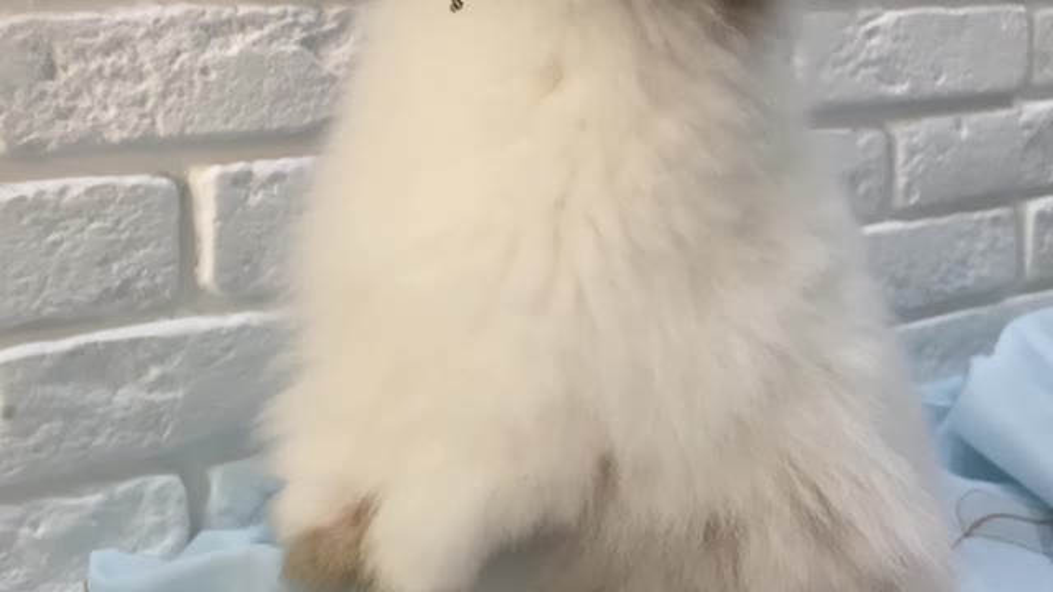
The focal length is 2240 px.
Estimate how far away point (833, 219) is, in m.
1.056
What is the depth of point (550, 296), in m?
1.008
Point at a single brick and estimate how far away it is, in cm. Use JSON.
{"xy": [913, 53], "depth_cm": 158.0}
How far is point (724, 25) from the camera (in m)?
1.022
